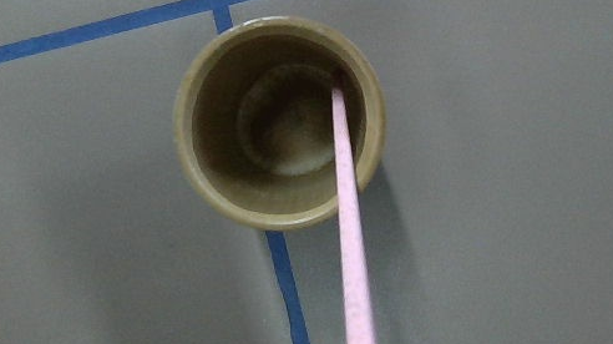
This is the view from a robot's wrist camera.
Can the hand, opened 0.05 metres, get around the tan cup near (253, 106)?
No

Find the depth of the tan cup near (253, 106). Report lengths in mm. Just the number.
305

